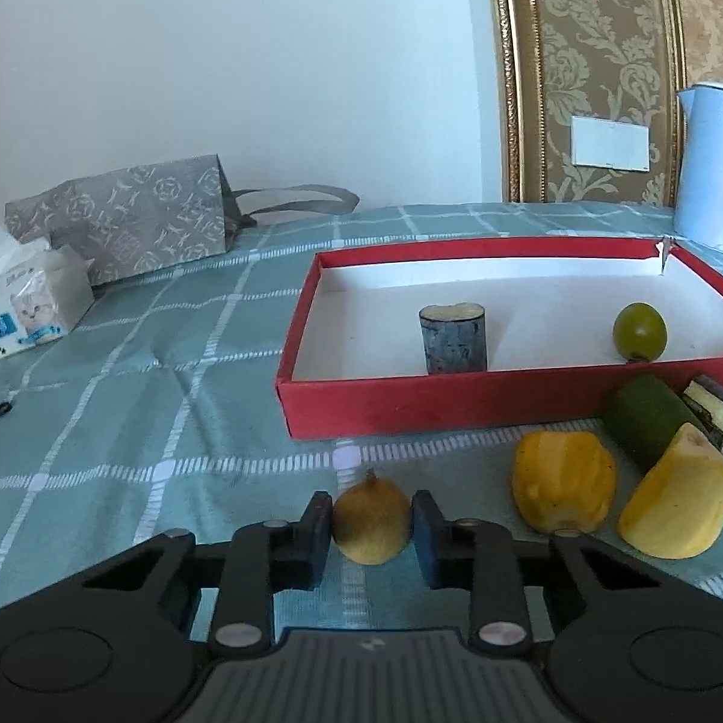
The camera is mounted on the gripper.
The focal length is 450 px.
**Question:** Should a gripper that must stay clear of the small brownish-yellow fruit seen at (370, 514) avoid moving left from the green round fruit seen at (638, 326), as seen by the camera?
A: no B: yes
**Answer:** B

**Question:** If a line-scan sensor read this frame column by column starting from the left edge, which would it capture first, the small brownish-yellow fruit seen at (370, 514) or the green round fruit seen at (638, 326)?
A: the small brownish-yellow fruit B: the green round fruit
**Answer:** A

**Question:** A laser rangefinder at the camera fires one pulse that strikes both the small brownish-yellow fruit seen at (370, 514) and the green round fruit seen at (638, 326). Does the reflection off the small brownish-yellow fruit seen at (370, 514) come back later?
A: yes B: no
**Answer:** B

